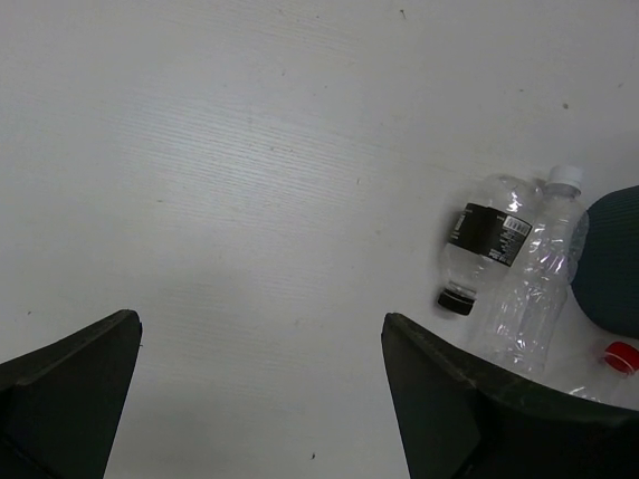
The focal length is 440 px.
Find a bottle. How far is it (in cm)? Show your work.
Pixel: (492, 228)
Edge pixels: (448, 309), (519, 179)
Size in pixels = √((519 − 448)² + (309 − 179)²) = 148 px
Physical size ≈ 13.6 cm
Depth = focal length × physical size / size in pixels = 440 × 13.6 / 148 = 40.4 cm
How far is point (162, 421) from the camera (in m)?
0.41
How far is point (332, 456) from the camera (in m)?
0.43
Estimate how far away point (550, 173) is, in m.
0.44
